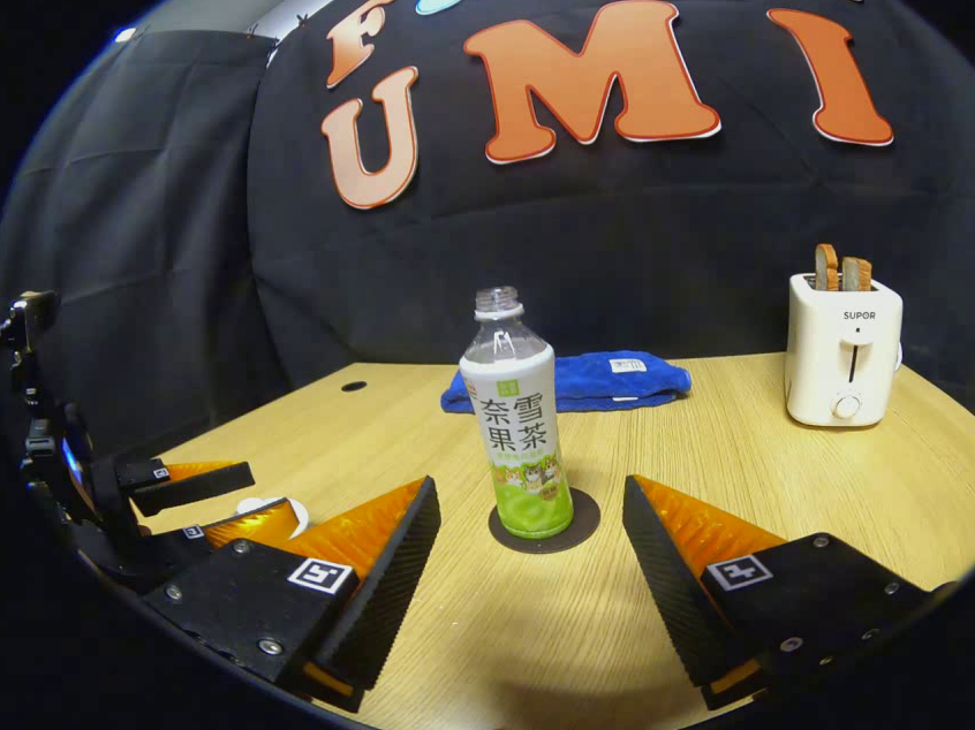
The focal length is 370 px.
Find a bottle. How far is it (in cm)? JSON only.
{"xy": [523, 431], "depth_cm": 21.6}
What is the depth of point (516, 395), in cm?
20.7
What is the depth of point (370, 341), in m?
0.793
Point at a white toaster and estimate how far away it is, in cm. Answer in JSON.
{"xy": [844, 344], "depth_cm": 24.9}
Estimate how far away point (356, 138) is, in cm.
62.9
